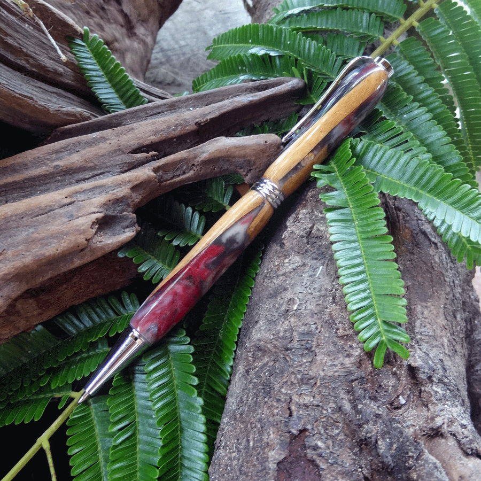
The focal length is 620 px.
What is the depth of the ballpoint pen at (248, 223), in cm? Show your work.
Edges: (387, 60), (78, 402)
Physical size across the view: about 12.4 cm
Apparent size = sqrt((387 - 78)^2 + (402 - 60)^2) = 461 px
Depth = focal length * physical size / apparent size = 620 * 12.4 / 461 = 16.7 cm
